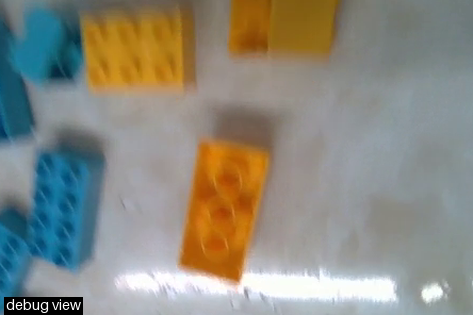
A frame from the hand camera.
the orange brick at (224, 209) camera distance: 192 mm
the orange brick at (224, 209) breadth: 31 mm
